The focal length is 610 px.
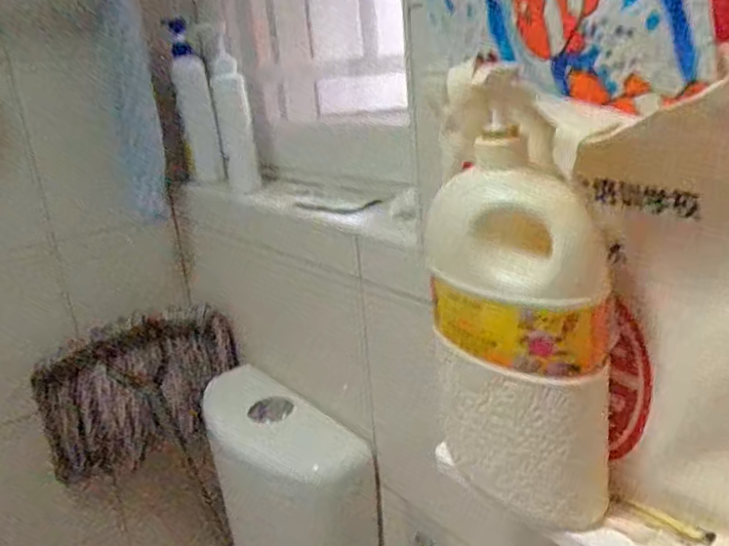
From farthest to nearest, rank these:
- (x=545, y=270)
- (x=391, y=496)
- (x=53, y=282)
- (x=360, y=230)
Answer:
(x=53, y=282) > (x=391, y=496) > (x=360, y=230) > (x=545, y=270)

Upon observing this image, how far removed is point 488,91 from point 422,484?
0.520 meters

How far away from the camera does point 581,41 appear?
14.42 inches

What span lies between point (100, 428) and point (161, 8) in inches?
27.92

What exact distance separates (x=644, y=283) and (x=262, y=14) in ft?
2.919

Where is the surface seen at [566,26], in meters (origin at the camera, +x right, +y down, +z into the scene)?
(0.121, -0.148, 0.368)

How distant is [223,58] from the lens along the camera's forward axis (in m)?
0.886

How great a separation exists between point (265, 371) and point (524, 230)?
0.792 metres

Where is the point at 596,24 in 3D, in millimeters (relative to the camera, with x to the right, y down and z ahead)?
(132, -141, 347)

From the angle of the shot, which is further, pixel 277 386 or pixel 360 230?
pixel 277 386

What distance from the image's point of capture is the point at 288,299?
1069 millimetres

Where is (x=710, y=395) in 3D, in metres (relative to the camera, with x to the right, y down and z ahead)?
(0.215, 0.076, 0.379)

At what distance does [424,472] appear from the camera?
0.771 meters

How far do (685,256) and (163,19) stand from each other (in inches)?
34.62

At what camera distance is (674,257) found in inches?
14.89

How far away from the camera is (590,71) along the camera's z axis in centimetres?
37.5

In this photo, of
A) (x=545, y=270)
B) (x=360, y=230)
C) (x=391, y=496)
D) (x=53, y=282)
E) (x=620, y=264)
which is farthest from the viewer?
(x=53, y=282)

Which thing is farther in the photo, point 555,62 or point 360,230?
point 360,230

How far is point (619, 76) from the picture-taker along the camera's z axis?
358 millimetres

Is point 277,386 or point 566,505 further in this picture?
point 277,386

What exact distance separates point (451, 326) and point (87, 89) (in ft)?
2.196

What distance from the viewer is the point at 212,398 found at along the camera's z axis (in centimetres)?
99.4

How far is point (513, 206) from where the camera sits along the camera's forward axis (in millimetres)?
376
